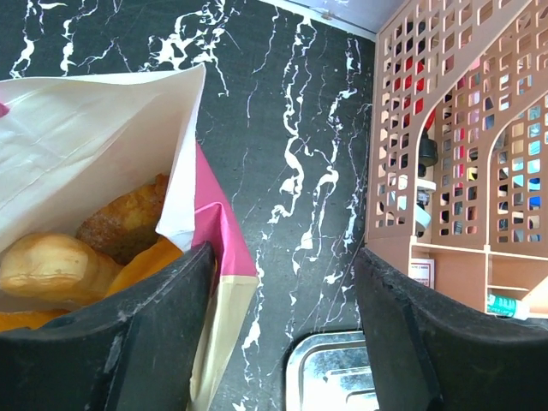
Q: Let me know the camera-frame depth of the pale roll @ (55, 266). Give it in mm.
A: Around 212 mm.
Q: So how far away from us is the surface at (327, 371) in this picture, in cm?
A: Around 37.8 cm.
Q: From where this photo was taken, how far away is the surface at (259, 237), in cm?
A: Around 38.0 cm.
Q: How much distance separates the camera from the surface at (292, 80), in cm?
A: Around 41.1 cm.
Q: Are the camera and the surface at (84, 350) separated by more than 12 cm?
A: No.
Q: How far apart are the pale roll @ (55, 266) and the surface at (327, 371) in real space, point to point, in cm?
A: Around 28.0 cm.
